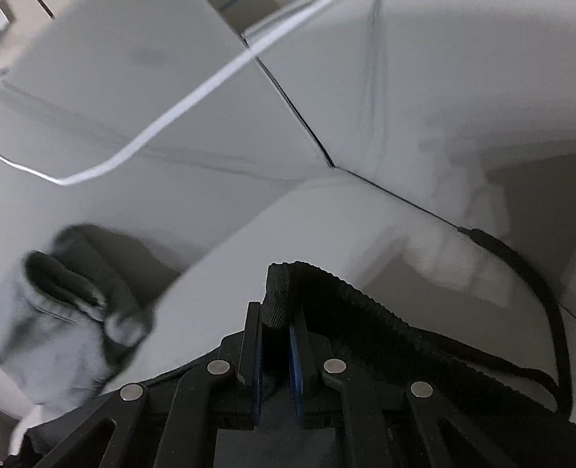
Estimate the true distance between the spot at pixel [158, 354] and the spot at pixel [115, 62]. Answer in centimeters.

33.1 centimeters

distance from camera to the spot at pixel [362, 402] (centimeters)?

6.0 centimeters

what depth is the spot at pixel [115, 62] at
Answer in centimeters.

23.6 centimeters

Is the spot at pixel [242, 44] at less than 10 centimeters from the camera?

No

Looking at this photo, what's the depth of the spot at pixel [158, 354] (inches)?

10.2 inches

